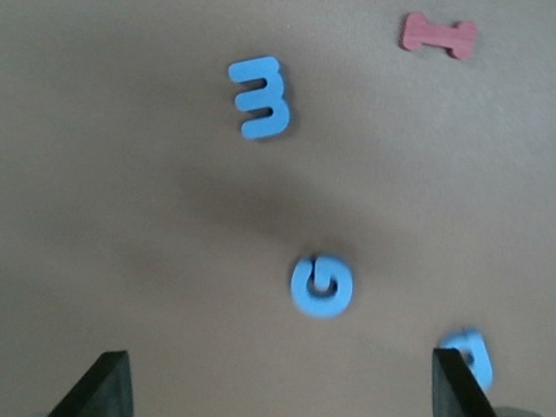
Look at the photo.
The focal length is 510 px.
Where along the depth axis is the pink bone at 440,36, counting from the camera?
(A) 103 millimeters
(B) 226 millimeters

B

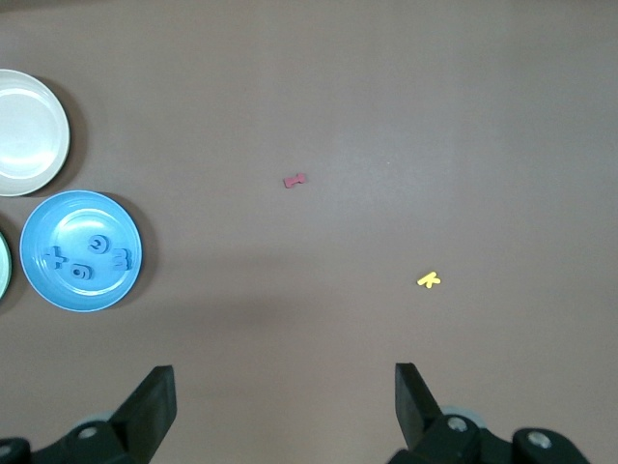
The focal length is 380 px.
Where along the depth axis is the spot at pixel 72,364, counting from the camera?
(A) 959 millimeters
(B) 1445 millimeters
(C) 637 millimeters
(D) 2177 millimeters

C

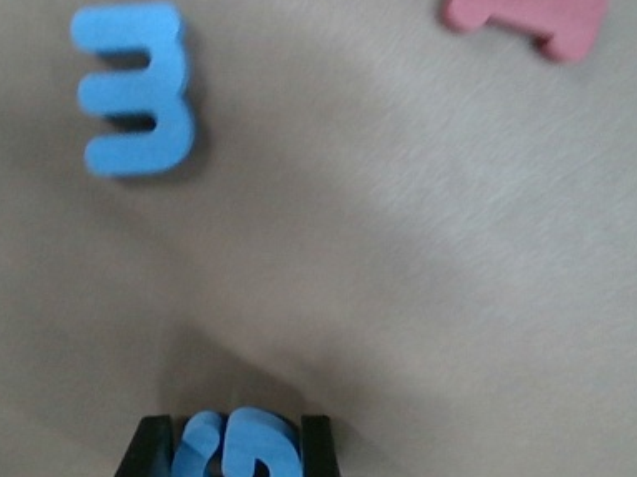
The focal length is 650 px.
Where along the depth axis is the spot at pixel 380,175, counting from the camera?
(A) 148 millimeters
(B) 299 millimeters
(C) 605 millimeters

A

